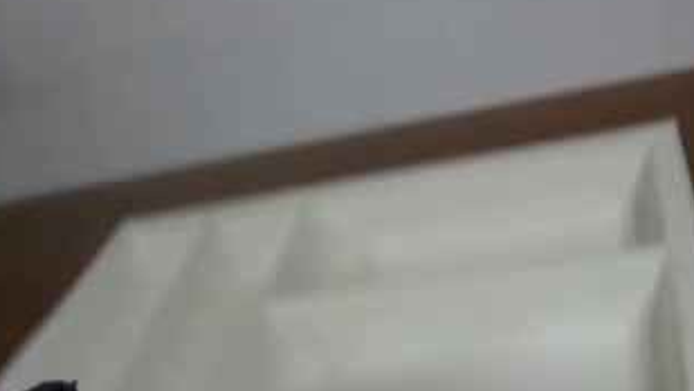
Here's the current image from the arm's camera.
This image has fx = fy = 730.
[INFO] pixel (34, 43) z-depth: 77 cm
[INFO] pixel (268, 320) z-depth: 46 cm
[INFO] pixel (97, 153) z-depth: 84 cm
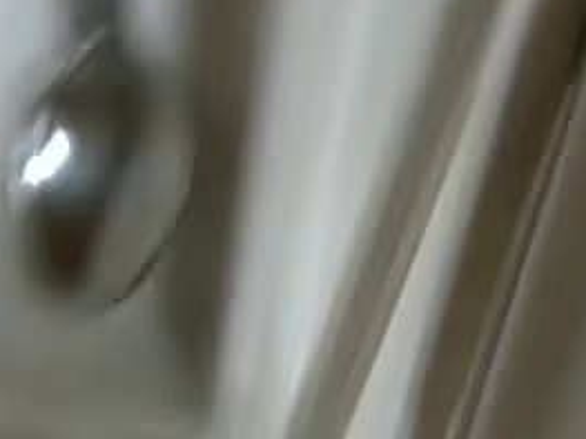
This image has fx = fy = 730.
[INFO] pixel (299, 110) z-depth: 19 cm
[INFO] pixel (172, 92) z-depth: 19 cm
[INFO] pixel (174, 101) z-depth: 19 cm
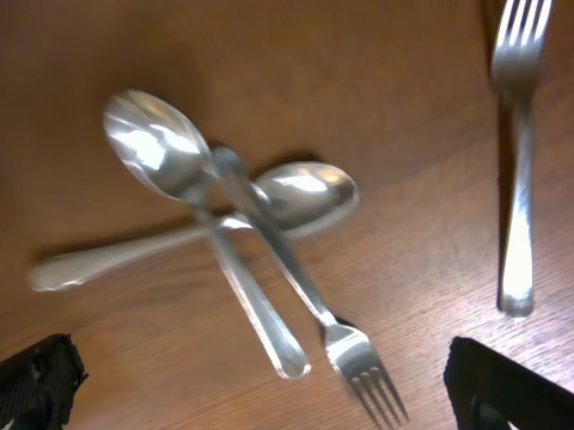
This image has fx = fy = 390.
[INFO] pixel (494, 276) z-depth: 24 cm
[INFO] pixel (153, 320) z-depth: 24 cm
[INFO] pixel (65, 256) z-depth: 23 cm
